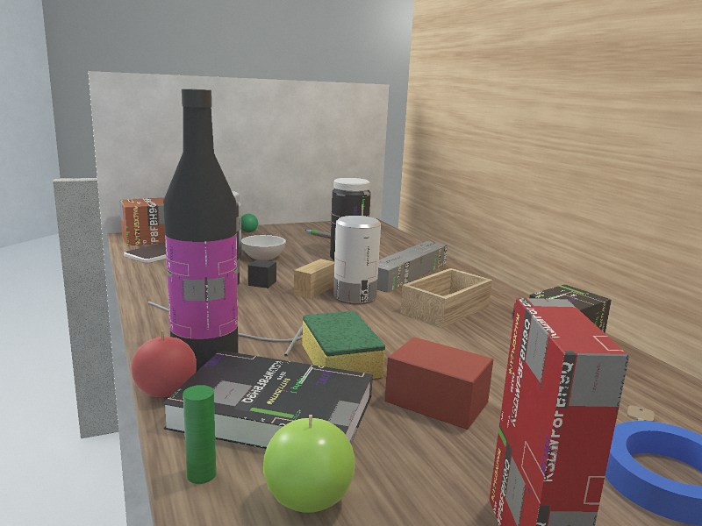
> How far away does point (x=699, y=286) sit from the point where this was shot? Roughly is fine.
roughly 75 cm
> Between the block at pixel (x=261, y=273) and the bottle at pixel (x=201, y=239), what's closest to the camera?
the bottle
> Tell me if point (x=456, y=380) is nearer to the camera than 30 cm. (yes/no)
no
